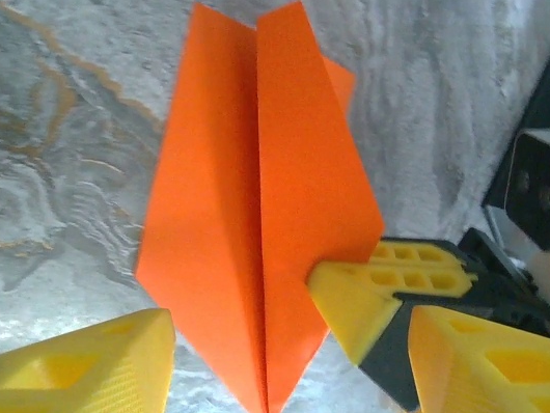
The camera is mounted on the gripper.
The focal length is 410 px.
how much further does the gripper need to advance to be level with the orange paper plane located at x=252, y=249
7.3 cm
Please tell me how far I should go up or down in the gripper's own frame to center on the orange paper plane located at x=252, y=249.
down by 3.0 cm
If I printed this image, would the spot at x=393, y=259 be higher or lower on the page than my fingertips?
higher
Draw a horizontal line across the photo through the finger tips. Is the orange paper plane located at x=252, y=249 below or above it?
above
